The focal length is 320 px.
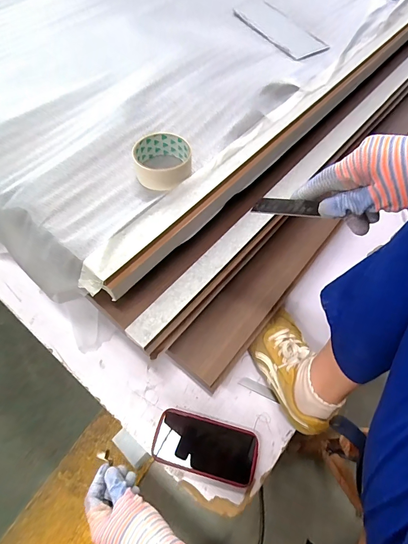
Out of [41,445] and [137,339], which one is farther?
[41,445]

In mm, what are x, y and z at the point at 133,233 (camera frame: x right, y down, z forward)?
(-98, -53, 446)

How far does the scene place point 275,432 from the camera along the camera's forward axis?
56.3 cm

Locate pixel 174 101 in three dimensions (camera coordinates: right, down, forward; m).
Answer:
(-0.052, -0.307, 0.579)

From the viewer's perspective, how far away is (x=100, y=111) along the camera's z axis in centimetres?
56.5

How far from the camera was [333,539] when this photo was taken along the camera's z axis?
63.8 centimetres

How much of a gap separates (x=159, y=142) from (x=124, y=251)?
0.193 meters

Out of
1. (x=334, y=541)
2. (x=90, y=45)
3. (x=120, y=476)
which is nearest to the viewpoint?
(x=120, y=476)

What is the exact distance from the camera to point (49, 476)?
2.213ft

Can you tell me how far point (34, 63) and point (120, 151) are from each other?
370mm

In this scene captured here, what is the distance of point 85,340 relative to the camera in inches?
24.49

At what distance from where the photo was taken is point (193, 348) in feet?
1.830

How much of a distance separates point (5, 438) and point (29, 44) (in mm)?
860

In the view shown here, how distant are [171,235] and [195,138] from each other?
0.180m

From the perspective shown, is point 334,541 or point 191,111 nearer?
point 191,111

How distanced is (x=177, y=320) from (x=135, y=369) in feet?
0.578

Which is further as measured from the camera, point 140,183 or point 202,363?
point 202,363

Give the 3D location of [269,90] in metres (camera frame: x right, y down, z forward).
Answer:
(0.121, -0.336, 0.595)

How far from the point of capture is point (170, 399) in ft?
1.914

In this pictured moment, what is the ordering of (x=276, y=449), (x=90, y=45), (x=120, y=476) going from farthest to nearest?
(x=90, y=45), (x=276, y=449), (x=120, y=476)

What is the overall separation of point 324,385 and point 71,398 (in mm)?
591

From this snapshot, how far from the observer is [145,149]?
1.647 feet

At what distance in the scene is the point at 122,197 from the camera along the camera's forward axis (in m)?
0.482
